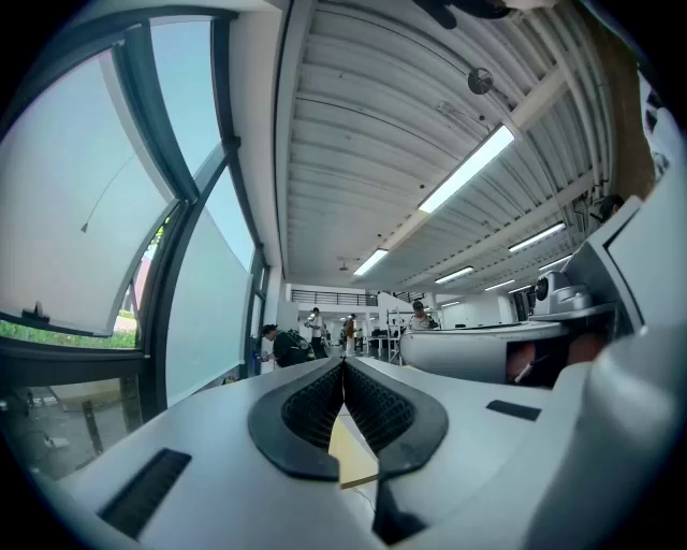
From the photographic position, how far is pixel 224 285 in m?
1.402

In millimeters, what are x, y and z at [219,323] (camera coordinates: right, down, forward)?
(-1159, 422, 1298)

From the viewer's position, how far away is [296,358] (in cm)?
221.8

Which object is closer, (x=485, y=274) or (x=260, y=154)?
(x=260, y=154)

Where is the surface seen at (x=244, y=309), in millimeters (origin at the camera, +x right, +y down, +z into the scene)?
(-1348, 422, 2024)

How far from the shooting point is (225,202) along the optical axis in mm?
1235

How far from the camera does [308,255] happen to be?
3508 mm

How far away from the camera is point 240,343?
1877 millimetres

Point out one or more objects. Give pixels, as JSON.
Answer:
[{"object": "table", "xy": [353, 457]}]

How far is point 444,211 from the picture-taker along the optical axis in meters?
2.124

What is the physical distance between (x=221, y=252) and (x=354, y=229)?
197.2 centimetres

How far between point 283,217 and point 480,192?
274.4cm

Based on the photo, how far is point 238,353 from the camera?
1.789m

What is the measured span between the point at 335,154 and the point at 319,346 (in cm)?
366.0

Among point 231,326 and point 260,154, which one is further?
point 231,326

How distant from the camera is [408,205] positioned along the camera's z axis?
2.072 metres

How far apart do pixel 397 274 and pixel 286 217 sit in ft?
11.543

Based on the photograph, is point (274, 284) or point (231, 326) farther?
point (274, 284)
